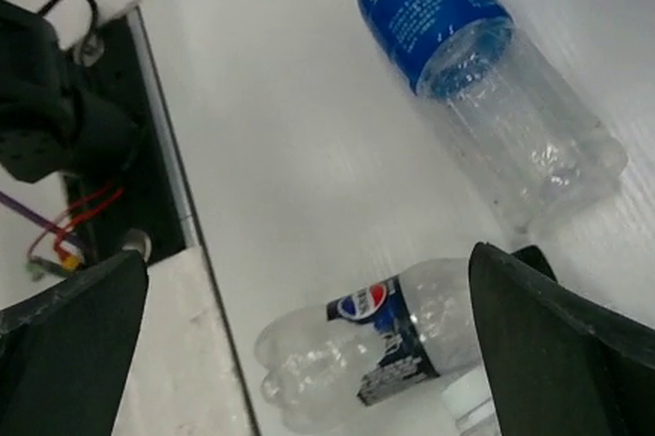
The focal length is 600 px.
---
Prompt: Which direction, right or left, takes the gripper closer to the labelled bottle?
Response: right

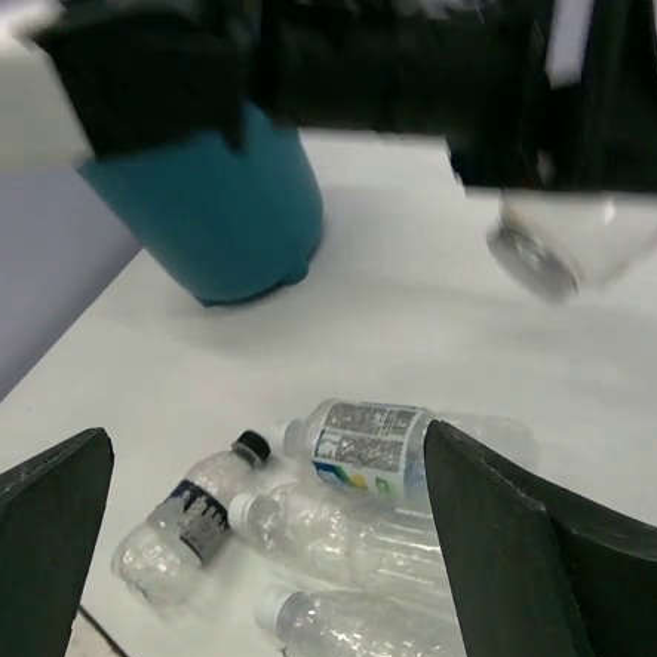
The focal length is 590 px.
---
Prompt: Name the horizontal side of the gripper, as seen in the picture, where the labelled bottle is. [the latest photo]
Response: left

